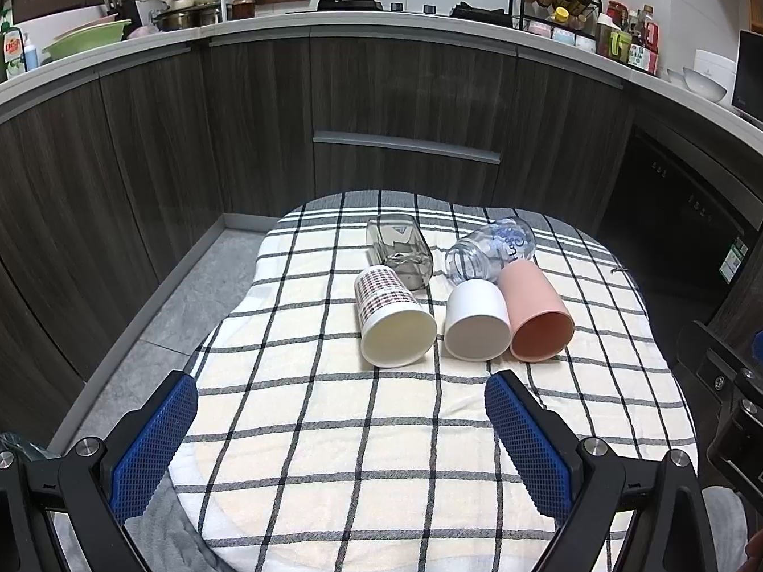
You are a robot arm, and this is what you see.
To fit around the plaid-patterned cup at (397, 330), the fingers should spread 0.06 meters.
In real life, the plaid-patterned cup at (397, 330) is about 0.10 meters long.
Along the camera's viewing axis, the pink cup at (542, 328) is 0.33 meters out.
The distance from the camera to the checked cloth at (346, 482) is 0.25 meters.
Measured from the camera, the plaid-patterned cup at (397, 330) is 0.31 meters away.
